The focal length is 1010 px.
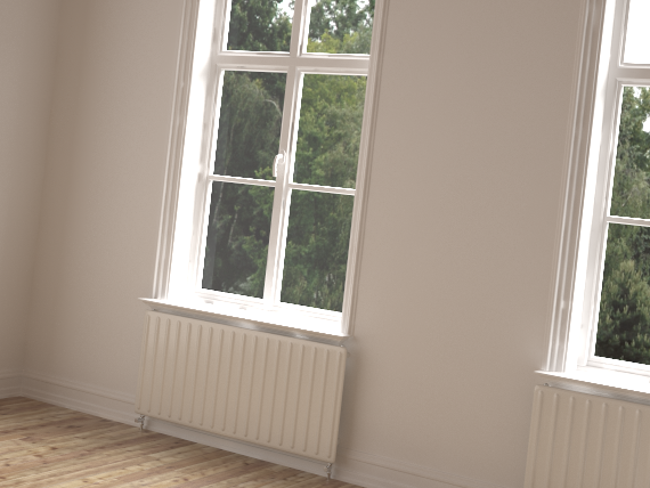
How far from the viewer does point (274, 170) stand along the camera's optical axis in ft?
16.7

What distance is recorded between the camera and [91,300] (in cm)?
558

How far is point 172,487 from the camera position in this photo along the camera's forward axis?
4.37 meters

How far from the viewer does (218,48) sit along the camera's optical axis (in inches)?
212

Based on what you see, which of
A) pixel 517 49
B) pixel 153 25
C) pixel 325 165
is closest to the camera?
pixel 517 49

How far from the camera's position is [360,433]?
4659 millimetres

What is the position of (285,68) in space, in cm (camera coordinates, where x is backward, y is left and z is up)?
(-515, 20, 89)

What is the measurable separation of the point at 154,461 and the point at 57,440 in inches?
21.0

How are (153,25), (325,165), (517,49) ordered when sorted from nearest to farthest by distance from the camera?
(517,49) < (325,165) < (153,25)

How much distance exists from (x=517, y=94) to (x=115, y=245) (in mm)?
2378

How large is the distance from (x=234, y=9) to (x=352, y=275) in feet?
5.41

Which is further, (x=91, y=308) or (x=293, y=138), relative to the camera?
(x=91, y=308)

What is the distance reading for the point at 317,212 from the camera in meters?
5.06

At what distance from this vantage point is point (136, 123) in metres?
5.43

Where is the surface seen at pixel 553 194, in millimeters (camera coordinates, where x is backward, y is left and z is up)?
(-4172, -956, 207)

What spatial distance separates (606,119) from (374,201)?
3.63 ft

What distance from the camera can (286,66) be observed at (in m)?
5.13

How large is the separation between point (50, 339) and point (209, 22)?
1.96m

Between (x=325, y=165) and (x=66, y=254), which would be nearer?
(x=325, y=165)

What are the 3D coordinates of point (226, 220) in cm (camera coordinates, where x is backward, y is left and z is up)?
(-536, 51, 12)

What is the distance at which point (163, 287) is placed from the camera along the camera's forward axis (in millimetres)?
5341

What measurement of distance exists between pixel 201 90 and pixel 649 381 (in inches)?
107

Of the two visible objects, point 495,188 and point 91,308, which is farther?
point 91,308
